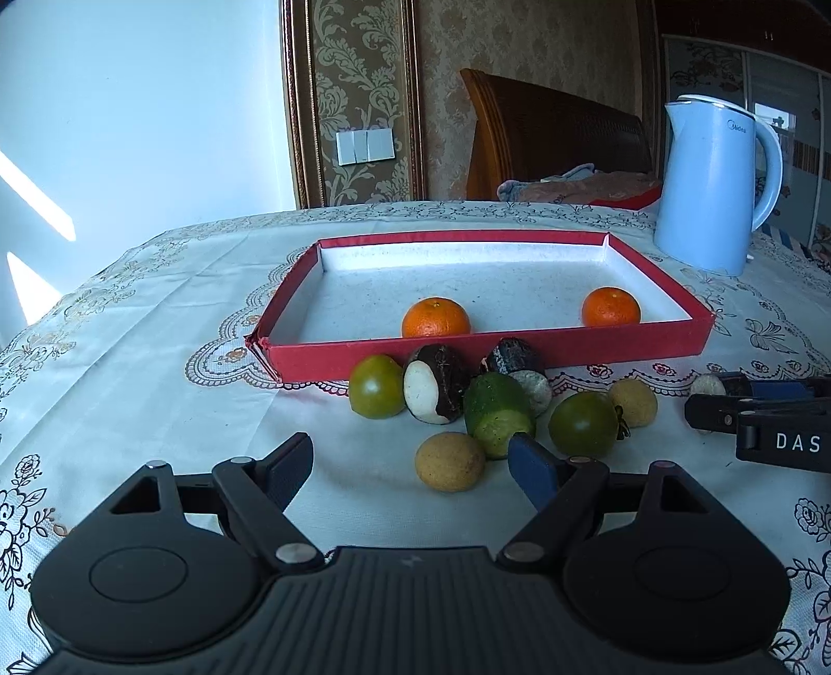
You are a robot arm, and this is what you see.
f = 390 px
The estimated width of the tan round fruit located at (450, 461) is 3.2 centimetres.
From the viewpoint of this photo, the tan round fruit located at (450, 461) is 16.0 centimetres away.
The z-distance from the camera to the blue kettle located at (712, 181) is 34.9 centimetres.
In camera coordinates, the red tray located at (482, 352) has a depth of 22.0 centimetres.
